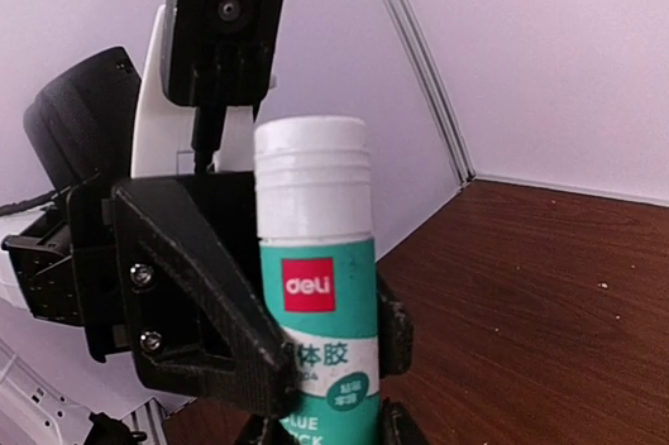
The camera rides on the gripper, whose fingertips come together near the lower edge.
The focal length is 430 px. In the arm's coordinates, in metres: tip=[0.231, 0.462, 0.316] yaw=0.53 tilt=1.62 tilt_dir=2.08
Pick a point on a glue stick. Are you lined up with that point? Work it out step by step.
Glue stick: at (318, 274)
Spot straight below the gripper: (328, 424)
Gap right in the image ≈ 0.017 m, ignoring height (the point only appears left of the landing spot because of the viewpoint)
Gap up in the image ≈ 0.001 m
Image right, in the arm's axes = (cos(yaw), sin(yaw)) = (cos(0.53), sin(0.53)) = (0.863, 0.506)
Image up, in the arm's axes = (-sin(yaw), cos(yaw)) = (-0.506, 0.863)
Move = gap right × image right + gap up × image up = 0.017 × (0.863, 0.506) + 0.001 × (-0.506, 0.863) = (0.014, 0.009) m
Goal = tip + move = (0.231, 0.462) + (0.014, 0.009) = (0.245, 0.471) m
Length of the move = √(0.014² + 0.009²) = 0.017 m
Lined up (within 0.02 m)? 0.017 < 0.02, so yes
